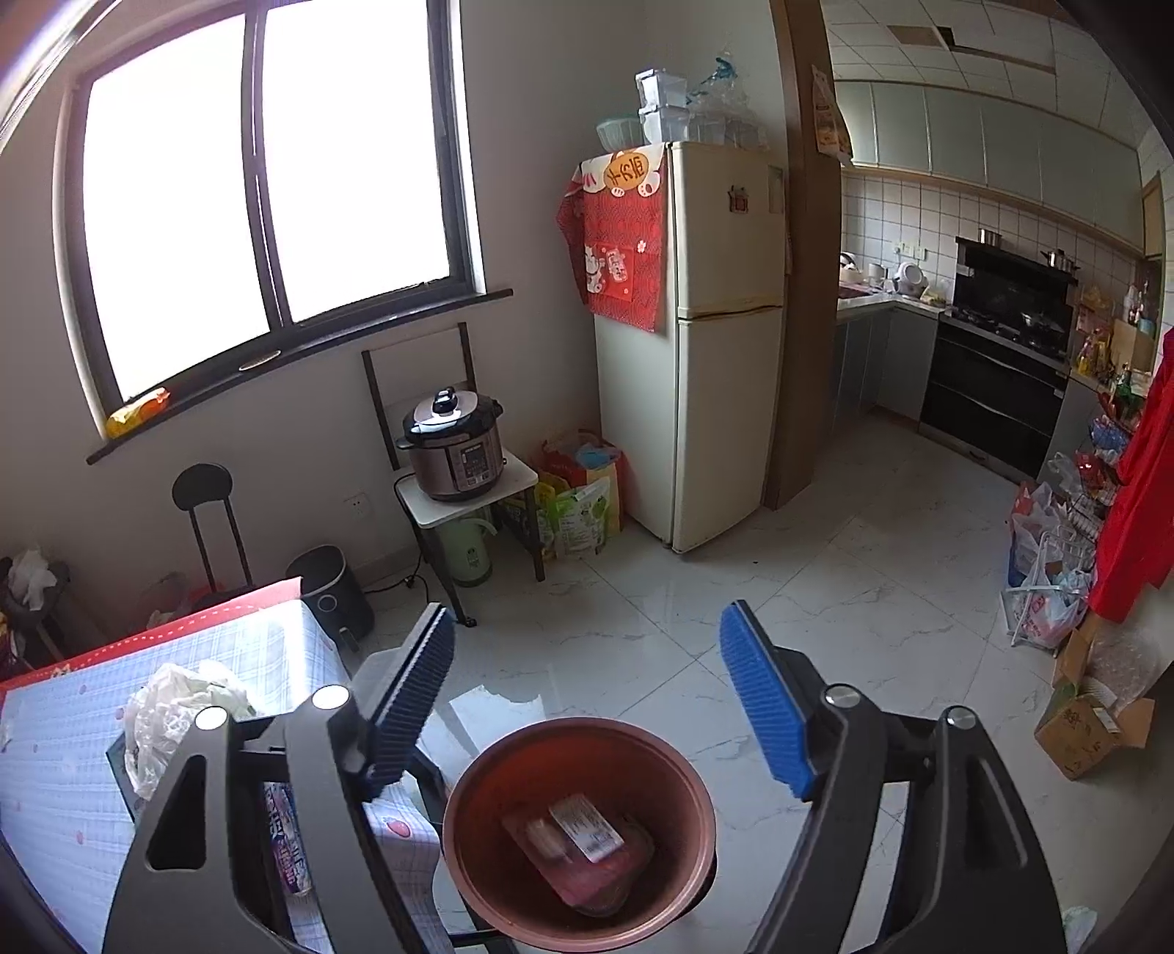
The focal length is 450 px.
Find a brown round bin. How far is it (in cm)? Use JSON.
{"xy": [580, 830], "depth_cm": 46.0}
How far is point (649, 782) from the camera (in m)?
0.428
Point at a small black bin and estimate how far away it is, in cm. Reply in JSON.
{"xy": [331, 595], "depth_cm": 123.0}
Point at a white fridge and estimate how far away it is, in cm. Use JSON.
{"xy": [705, 353], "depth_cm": 123.2}
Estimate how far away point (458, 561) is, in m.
1.498
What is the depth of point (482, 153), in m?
1.159
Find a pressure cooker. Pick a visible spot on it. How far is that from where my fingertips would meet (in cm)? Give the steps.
Where the fingertips would meet: pixel (588, 613), depth ≈ 12.9 cm
Pressure cooker: pixel (456, 448), depth ≈ 116.5 cm
Forward = object depth − fingertip depth = 116.5 − 12.9 = 103.6 cm
Right of the fingertips ≈ -34.2 cm
Down from the fingertips ≈ -14.2 cm
Straight-line distance = √(forward² + right² + down²) = √(103.6² + (-34.2)² + (-14.2)²) = 110.0 cm
